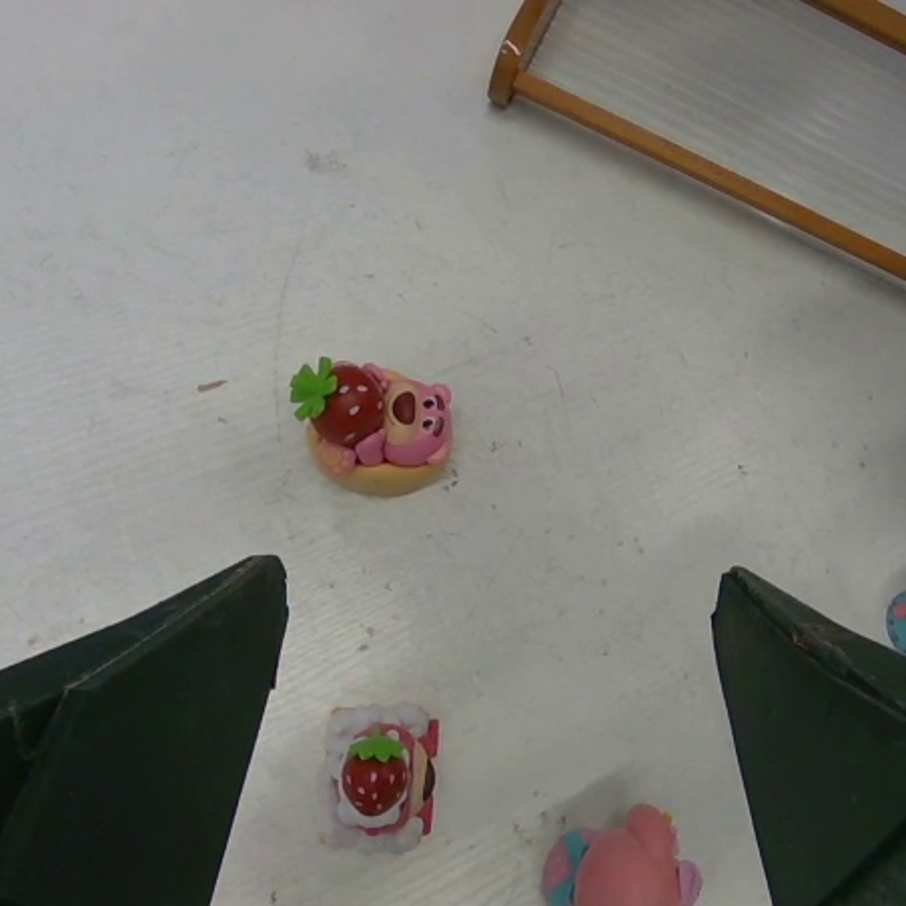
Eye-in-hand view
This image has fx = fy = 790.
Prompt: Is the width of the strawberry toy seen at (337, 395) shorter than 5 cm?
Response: yes

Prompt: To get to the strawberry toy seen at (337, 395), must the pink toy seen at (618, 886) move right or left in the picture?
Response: left

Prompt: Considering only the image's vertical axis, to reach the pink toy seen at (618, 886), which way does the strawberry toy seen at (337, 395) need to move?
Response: down

